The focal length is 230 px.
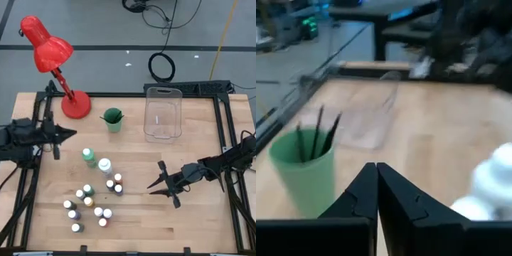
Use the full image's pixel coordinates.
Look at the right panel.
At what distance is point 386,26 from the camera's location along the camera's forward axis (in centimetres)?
112.5

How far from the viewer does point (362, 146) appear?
48.3 centimetres

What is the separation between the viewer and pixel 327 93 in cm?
68.3

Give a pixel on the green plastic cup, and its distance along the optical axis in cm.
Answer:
[304, 170], 26.7 cm

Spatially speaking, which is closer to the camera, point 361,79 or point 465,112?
point 465,112

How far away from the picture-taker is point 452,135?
51.5 centimetres

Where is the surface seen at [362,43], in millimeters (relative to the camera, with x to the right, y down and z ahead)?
(-359, -1360, 3713)

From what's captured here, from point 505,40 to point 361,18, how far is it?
35.10 inches

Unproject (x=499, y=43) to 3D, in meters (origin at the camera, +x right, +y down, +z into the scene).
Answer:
(0.193, -0.143, 0.420)

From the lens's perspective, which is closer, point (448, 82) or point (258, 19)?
point (448, 82)

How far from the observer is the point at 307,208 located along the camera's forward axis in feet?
1.037

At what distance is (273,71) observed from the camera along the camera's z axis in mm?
3108

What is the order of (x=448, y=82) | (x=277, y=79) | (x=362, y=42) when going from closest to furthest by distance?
1. (x=448, y=82)
2. (x=277, y=79)
3. (x=362, y=42)

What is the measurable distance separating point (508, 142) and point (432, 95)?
0.783 ft

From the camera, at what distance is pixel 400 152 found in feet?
1.536

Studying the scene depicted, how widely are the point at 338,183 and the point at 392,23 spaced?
0.966 metres

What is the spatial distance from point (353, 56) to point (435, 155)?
115.64 inches

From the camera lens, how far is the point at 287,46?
414.3 centimetres
